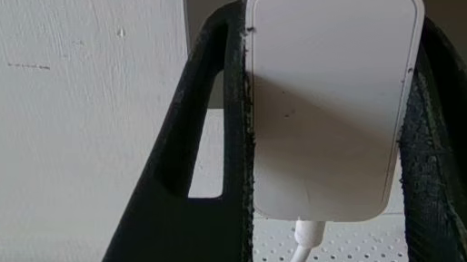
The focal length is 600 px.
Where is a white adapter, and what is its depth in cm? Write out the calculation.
Pixel: (334, 14)
Edges: (246, 54), (416, 54)
Size in the image = 416 - 246 = 170 px
Actual size ≈ 2.7 cm
Depth = focal length * actual size / size in the image = 600 * 2.7 / 170 = 9.5 cm
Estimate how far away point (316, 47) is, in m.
0.09
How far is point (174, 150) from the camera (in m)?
0.09
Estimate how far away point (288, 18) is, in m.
0.09
